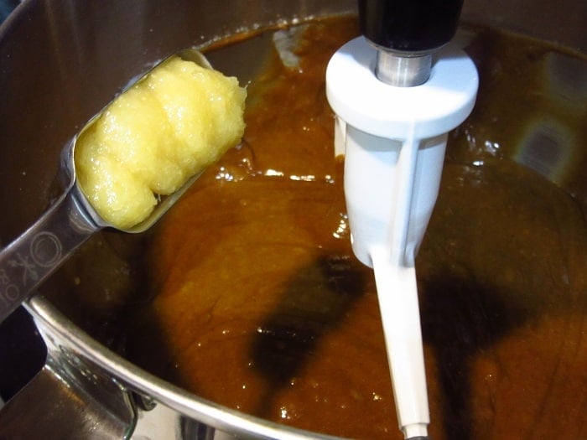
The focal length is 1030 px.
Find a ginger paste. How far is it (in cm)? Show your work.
Pixel: (157, 138)
Edge pixels: (88, 199), (236, 78)
Span in the image = √((236 − 88)² + (199 − 78)²) = 191 px
Physical span ≈ 4.7 cm
Depth = focal length × physical span ÷ span in the image = 1030 × 4.7 ÷ 191 = 25.3 cm
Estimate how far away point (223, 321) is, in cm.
30.2
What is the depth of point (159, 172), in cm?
25.0
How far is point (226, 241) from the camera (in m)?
0.327
